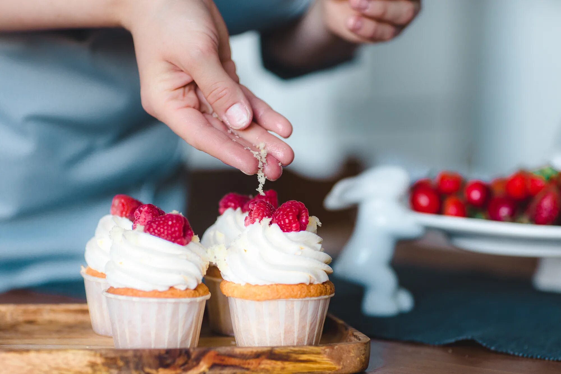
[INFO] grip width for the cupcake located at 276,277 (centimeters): 6
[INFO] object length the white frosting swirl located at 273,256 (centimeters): 7
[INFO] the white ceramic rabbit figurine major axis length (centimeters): 11
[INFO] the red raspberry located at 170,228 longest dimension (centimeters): 3
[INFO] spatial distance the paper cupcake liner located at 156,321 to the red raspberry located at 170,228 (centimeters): 6
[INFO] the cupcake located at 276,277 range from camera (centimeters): 51
